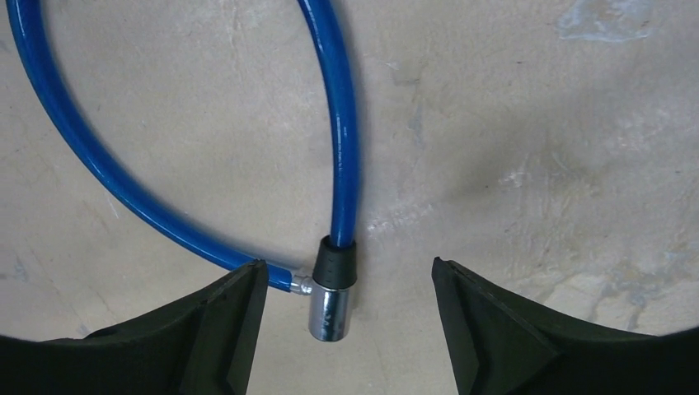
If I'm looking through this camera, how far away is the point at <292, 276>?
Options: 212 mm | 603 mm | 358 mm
212 mm
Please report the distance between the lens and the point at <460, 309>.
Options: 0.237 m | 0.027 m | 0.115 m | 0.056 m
0.115 m
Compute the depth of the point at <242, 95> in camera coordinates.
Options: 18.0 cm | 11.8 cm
18.0 cm
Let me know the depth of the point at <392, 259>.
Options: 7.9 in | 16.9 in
7.9 in
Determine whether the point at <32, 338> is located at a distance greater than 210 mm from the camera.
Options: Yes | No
Yes
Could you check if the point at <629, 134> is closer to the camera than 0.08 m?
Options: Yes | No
No
